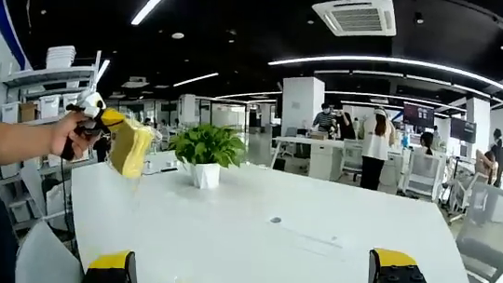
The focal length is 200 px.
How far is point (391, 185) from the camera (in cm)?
239.4
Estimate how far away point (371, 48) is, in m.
2.739
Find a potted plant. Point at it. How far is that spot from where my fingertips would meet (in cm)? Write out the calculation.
Where the fingertips would meet: at (269, 247), depth ≈ 12.8 cm
Potted plant: at (209, 147), depth ≈ 87.0 cm
Forward = object depth - fingertip depth = 87.0 - 12.8 = 74.2 cm
Right of the fingertips ≈ -20.9 cm
Down from the fingertips ≈ -14.5 cm
Straight-line distance = √(forward² + right² + down²) = √(74.2² + (-20.9)² + (-14.5)²) = 78.4 cm
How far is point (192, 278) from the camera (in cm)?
37.2
